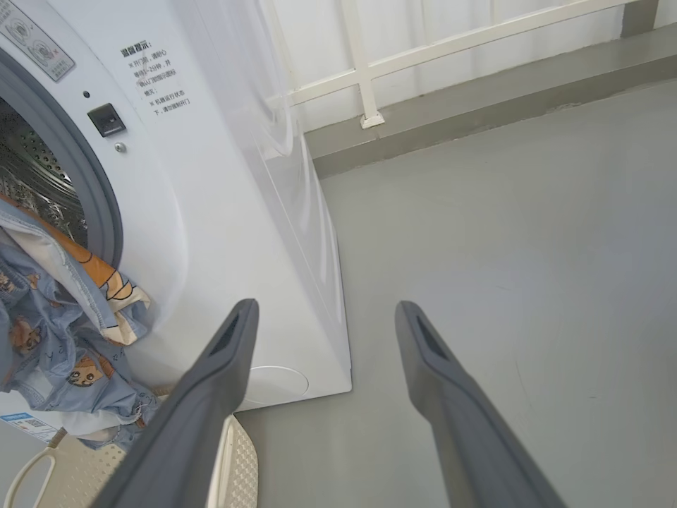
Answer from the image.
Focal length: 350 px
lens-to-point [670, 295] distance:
49.0 cm
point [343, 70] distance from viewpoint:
101.3 cm
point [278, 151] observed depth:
38.4 cm
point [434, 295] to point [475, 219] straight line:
21.6 cm
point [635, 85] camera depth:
93.6 cm
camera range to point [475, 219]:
72.3 cm
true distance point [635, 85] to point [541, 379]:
93.8 cm
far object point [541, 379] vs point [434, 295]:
Point [434, 295]
